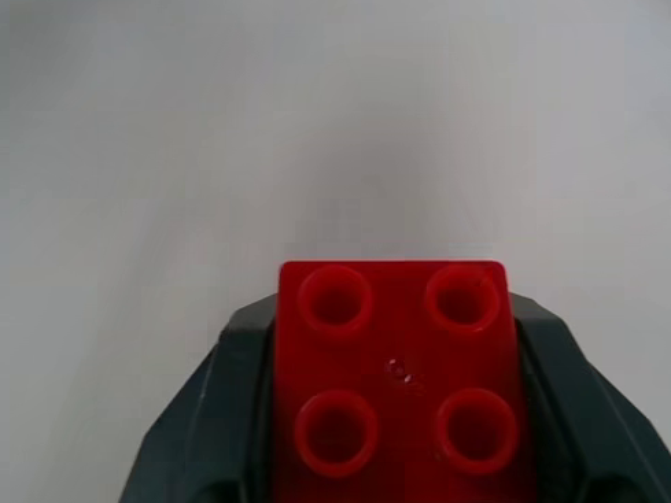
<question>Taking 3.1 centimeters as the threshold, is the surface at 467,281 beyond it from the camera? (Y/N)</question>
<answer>Y</answer>
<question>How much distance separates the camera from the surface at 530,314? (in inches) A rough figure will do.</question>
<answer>Around 3 inches</answer>
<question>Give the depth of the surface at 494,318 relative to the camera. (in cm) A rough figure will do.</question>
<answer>Around 7 centimeters</answer>
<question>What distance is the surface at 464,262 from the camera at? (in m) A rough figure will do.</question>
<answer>Around 0.07 meters</answer>
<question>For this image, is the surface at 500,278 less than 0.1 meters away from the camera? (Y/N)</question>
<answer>Y</answer>
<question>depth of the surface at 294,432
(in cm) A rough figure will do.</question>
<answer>Around 6 centimeters</answer>
